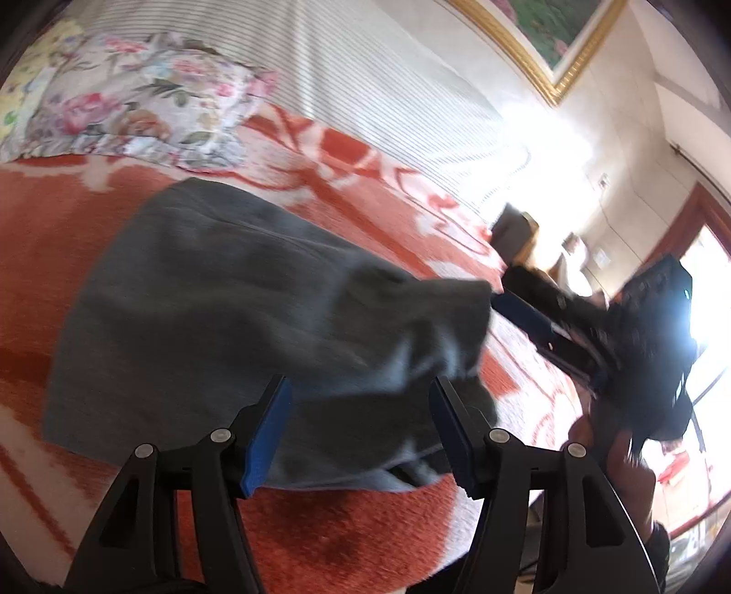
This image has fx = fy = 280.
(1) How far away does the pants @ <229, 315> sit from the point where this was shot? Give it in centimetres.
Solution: Roughly 15.3cm.
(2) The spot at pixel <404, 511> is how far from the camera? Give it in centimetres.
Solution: Somewhere near 17.9cm.
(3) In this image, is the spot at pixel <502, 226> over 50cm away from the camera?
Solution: yes
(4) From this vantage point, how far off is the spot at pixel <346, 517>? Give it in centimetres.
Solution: Approximately 16.3cm.
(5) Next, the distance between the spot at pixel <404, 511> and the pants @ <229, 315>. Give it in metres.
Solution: Straight line: 0.195m.
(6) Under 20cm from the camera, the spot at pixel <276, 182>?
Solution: no
